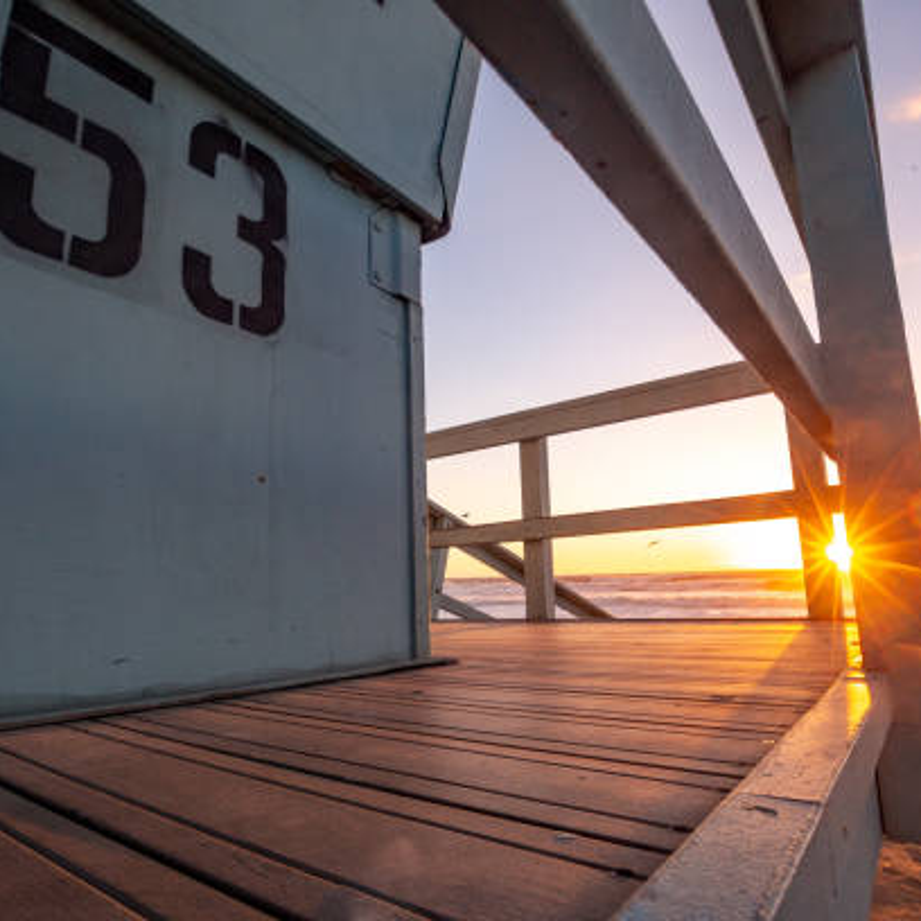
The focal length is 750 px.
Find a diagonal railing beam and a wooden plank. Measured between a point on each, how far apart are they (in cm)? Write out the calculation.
Diagonal railing beam: at (513, 565), depth ~ 300.6 cm
Wooden plank: at (883, 461), depth ~ 122.4 cm
Difference across the image ~ 51.1 cm
Depth difference = 300.6 - 122.4 = 178.2 cm
Distance = sqrt(difference across the image**2 + depth difference**2) = sqrt(51.1**2 + 178.2**2) = 185.4 cm
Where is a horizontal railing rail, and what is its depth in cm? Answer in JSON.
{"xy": [642, 518], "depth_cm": 246.1}
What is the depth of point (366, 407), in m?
1.578
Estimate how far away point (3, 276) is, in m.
1.121
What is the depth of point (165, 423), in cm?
125.9
